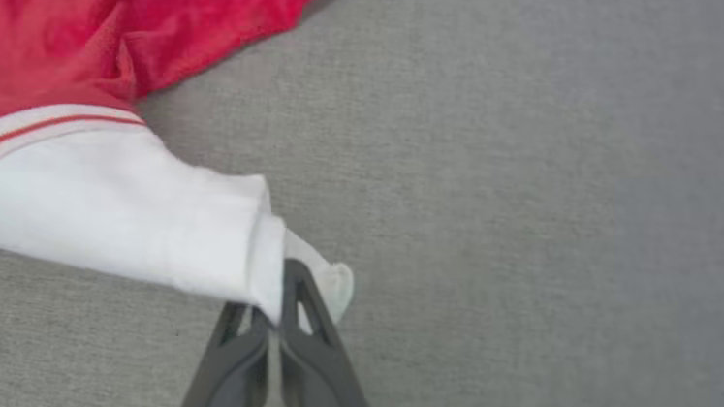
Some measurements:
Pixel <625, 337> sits 8.2 in from the camera.
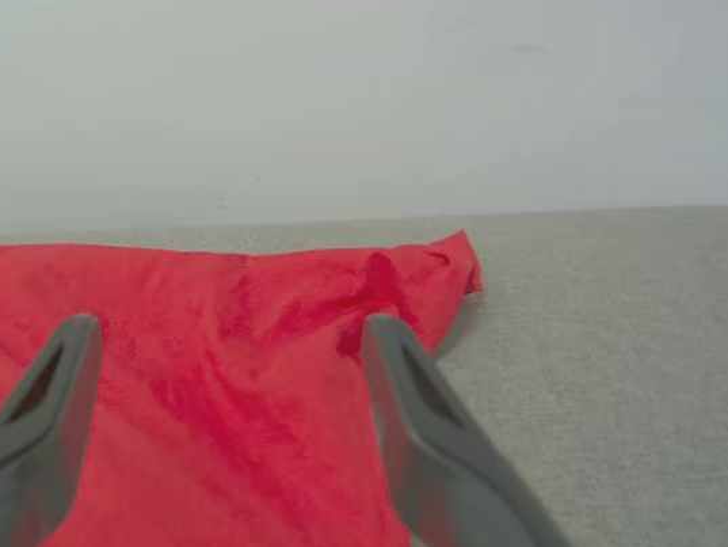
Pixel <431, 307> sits 12.9 in from the camera.
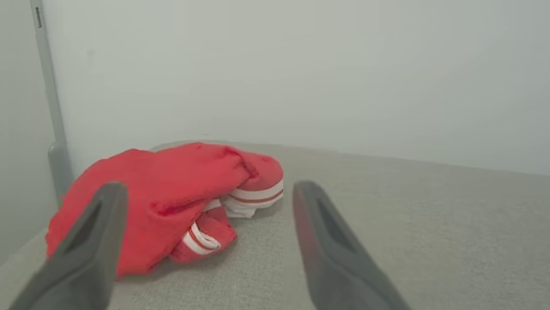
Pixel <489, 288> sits 12.7 in from the camera.
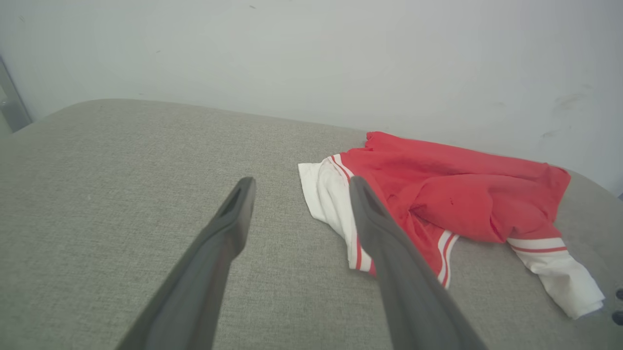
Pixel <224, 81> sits 22.5 in from the camera.
